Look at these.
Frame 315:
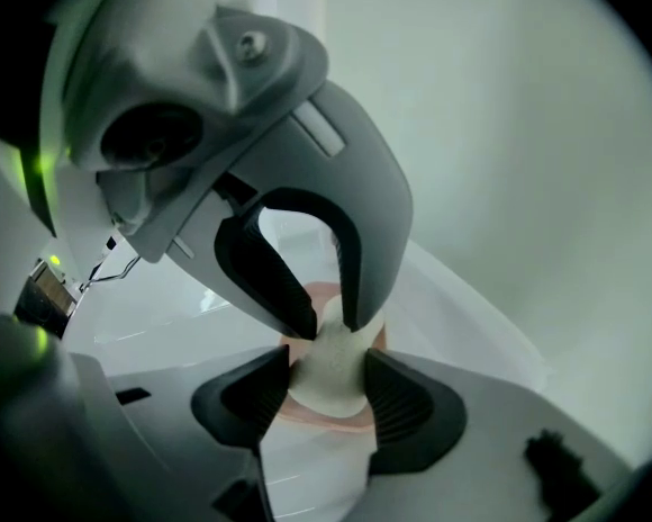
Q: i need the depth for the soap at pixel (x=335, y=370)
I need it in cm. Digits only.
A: 6.9
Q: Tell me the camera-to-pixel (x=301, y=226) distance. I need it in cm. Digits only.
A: 28.2
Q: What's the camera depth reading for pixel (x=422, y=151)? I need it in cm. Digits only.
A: 27.7
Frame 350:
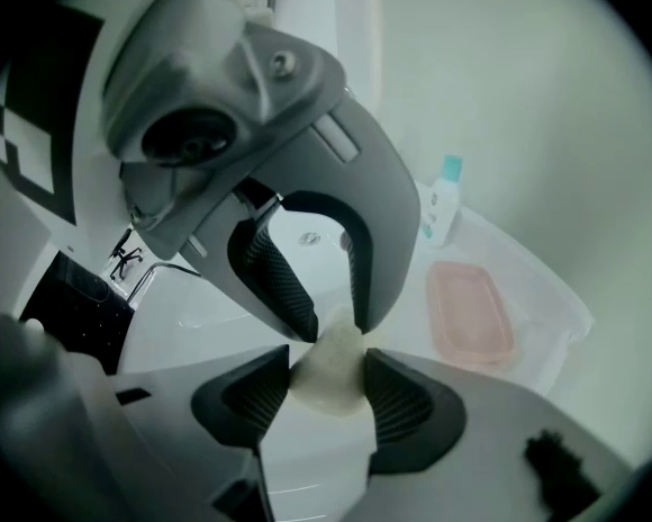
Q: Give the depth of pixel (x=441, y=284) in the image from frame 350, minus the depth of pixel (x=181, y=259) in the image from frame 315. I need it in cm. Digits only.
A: 9.5
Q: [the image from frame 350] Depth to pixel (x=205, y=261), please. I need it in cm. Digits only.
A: 8.7
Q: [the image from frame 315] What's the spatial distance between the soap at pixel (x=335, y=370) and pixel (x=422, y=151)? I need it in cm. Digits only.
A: 38.8
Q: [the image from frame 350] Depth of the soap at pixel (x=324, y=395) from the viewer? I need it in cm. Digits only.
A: 7.0
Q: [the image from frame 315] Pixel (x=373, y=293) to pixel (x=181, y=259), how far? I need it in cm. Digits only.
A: 10.6
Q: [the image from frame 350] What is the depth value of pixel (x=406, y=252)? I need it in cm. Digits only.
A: 7.9
